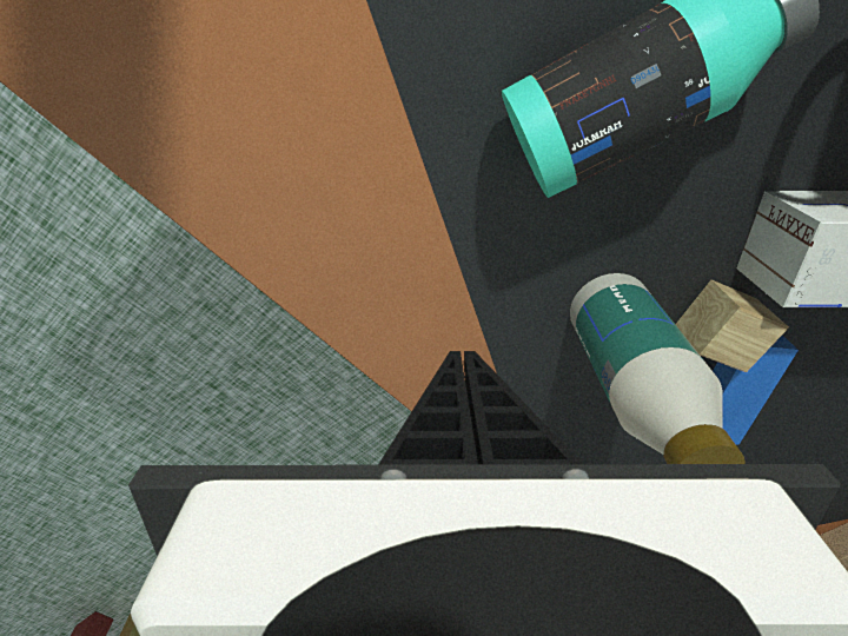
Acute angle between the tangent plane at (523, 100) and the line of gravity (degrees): 33
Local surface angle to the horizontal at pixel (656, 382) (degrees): 65
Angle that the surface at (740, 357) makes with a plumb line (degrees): 90
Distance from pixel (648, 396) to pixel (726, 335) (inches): 4.1
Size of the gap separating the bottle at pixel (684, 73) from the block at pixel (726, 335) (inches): 4.6
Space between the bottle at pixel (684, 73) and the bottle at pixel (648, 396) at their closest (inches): 3.2
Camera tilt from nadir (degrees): 32
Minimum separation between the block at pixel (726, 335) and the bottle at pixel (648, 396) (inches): 0.9
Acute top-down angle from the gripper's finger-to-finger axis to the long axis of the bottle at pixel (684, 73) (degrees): 28
